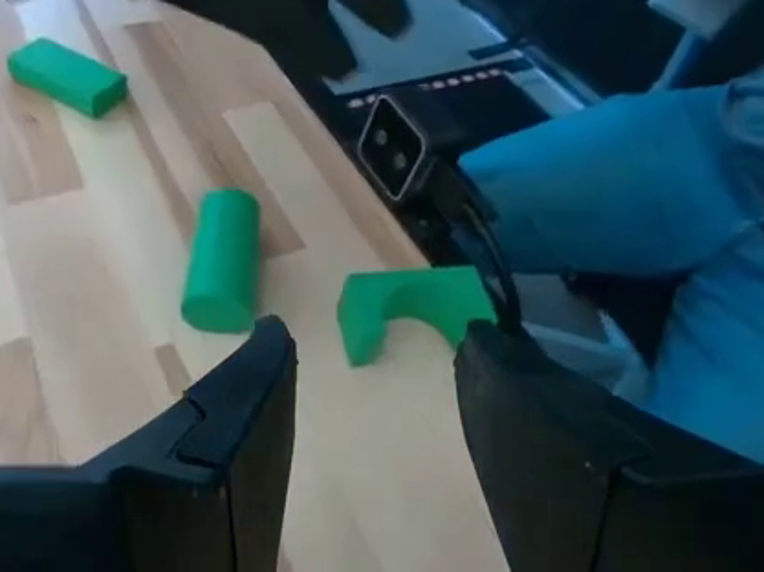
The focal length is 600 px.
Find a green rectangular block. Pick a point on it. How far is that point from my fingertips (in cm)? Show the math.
Where the fingertips would meet: pixel (373, 351), depth ≈ 11.0 cm
Green rectangular block: pixel (50, 68), depth ≈ 32.7 cm
Forward = object depth - fingertip depth = 32.7 - 11.0 = 21.7 cm
Right of the fingertips ≈ -15.9 cm
Down from the fingertips ≈ -11.8 cm
Distance = √(forward² + right² + down²) = √(21.7² + (-15.9)² + (-11.8)²) = 29.4 cm
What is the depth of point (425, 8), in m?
2.176
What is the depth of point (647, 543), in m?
0.053
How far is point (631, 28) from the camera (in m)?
1.780
